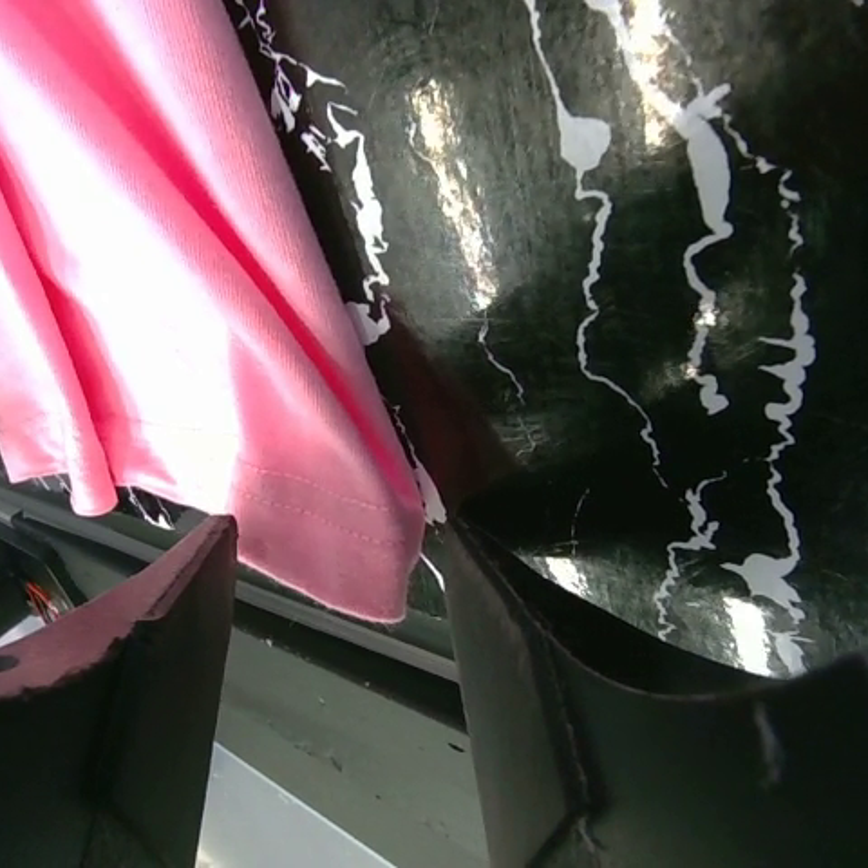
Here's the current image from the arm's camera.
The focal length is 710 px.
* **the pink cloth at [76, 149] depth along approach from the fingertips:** 5 cm.
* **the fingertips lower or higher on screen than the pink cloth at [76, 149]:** Lower.
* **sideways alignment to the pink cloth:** 5 cm left.
